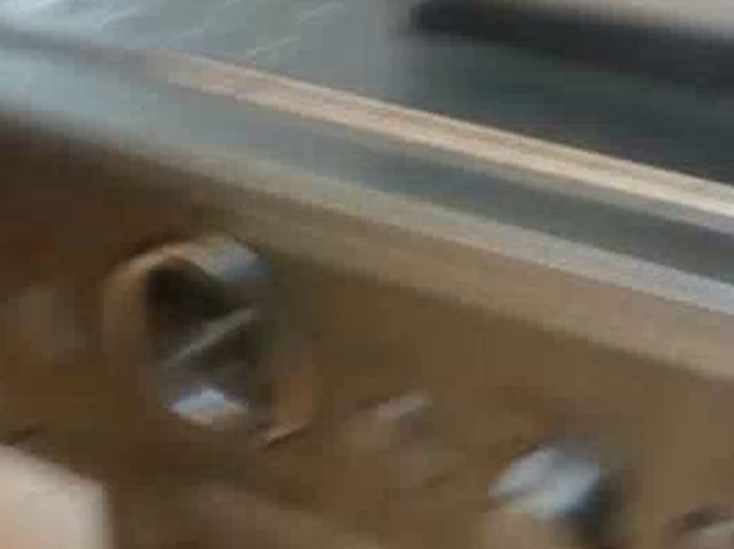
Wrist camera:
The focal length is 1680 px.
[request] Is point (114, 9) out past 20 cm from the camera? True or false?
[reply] True.
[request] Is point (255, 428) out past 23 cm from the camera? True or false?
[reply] True.
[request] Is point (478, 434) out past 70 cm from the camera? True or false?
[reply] False.
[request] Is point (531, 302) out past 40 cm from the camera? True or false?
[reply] False.
